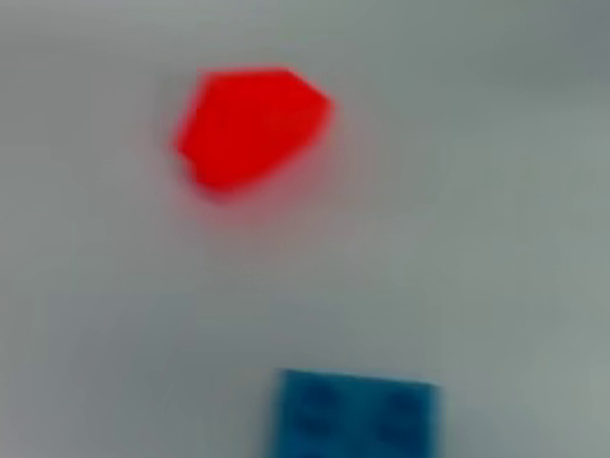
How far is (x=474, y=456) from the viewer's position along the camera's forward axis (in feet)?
0.91

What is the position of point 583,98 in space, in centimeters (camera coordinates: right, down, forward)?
(6.6, -3.1, 33.5)

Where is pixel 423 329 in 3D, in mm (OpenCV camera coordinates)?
(25, 21, 294)

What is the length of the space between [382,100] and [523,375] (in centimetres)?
7.9

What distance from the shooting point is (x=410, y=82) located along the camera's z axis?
33.5 cm

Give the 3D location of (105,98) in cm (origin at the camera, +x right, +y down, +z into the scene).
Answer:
(-4.6, -3.0, 32.8)

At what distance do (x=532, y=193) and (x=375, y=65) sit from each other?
5.1 cm

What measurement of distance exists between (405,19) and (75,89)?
8.2 cm

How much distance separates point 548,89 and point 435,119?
30 millimetres

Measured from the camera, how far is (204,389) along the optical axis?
11.12 inches

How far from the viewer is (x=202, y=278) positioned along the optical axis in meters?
0.30

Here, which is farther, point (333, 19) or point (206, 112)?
point (333, 19)

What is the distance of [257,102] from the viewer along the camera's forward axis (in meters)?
0.31

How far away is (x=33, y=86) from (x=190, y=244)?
0.190 ft

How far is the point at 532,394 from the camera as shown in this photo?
11.25 inches

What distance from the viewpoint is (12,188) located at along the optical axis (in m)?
0.31

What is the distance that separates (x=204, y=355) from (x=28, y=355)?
35 mm

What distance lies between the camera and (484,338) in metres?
0.29

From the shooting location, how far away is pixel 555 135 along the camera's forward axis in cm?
32.7
